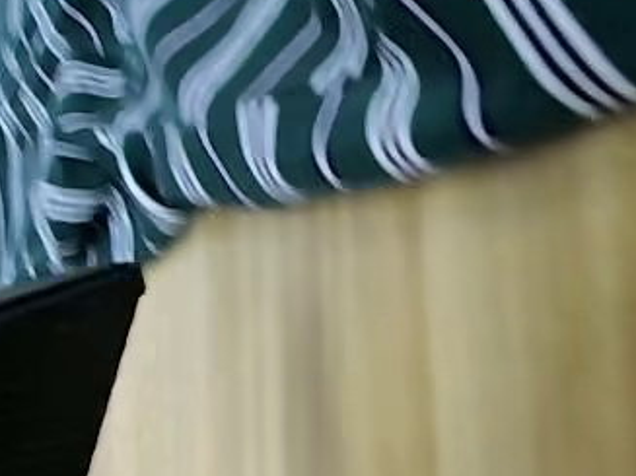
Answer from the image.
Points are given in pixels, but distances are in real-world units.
how far away is the point at column 277, row 331 from the point at column 409, row 403
Roughly is fine.
4 centimeters.
Is the point at column 214, row 179 further back in the scene than the point at column 121, row 220?
No.
Compared to the point at column 409, row 403, how much farther from the lens is the point at column 119, row 243? Roughly is fine.
7 centimeters.
Which is farther away in this picture, the point at column 195, row 103 or the point at column 92, row 430?
The point at column 195, row 103.
